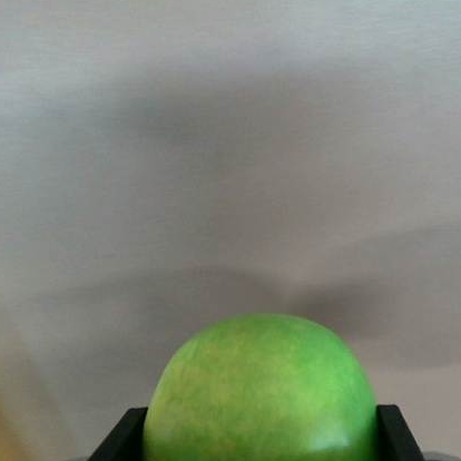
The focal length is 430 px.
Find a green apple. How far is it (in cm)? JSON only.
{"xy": [261, 425], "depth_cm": 12.2}
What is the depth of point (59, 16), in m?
0.175
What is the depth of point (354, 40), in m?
0.173
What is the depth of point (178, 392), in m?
0.131
